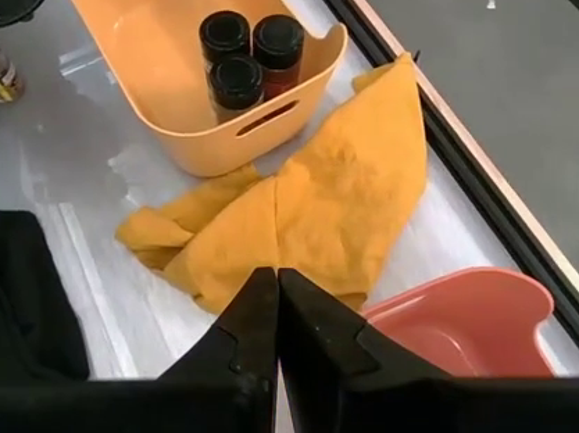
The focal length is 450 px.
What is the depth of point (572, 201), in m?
1.318
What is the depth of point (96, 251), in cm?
43.2
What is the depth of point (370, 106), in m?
0.429
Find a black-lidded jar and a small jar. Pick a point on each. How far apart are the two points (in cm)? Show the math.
Black-lidded jar: pixel (224, 29), depth ≈ 38.4 cm
Small jar: pixel (277, 29), depth ≈ 38.2 cm
Gap in the image plane ≈ 4.5 cm
Depth gap = 38.4 − 38.2 = 0.2 cm
Distance = √(gap in the image plane² + depth gap²) = √(4.5² + 0.2²) = 4.5 cm
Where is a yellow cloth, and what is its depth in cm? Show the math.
Position in the image: (314, 219)
Opposite edges: (190, 294), (425, 151)
Size in the image = √((425 − 190)² + (294 − 151)²) = 275 px
Real size ≈ 25.6 cm
Depth = focal length × real size / size in the image = 450 × 25.6 / 275 = 41.9 cm
